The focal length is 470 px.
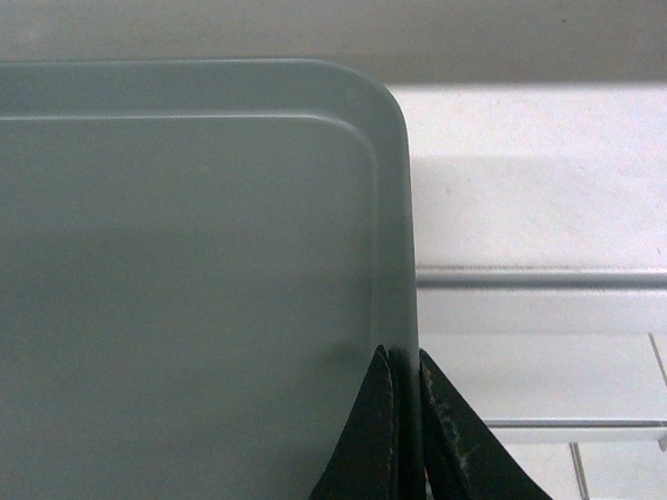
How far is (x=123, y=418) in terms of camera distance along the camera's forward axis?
0.104 m

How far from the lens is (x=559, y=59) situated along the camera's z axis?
0.303m

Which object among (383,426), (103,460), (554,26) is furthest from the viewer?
(554,26)

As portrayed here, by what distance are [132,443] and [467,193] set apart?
0.635 ft

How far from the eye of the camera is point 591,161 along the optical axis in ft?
0.812

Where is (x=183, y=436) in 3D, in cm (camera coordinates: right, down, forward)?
(-3.2, 4.0, 10.0)

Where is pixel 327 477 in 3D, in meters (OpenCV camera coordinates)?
(-0.001, 0.032, 0.065)

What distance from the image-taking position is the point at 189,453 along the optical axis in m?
0.098

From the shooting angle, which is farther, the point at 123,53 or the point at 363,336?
the point at 123,53

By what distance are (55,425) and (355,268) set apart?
0.077m

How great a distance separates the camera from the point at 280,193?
0.138 metres

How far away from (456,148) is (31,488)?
0.766 feet

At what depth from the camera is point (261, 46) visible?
328mm

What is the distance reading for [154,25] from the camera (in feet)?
1.162

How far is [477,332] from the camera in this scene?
0.229 m

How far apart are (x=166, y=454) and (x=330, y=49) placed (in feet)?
0.961

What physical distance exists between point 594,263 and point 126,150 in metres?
0.200

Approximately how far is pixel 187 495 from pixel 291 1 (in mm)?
360

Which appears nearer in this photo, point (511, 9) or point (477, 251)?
point (477, 251)

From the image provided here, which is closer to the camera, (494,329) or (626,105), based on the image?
(494,329)

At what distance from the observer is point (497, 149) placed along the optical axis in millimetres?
257

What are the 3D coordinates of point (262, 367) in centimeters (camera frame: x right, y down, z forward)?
(-1.6, 2.7, 10.8)

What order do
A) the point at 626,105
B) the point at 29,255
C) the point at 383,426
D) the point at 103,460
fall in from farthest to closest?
the point at 626,105 > the point at 29,255 > the point at 103,460 > the point at 383,426
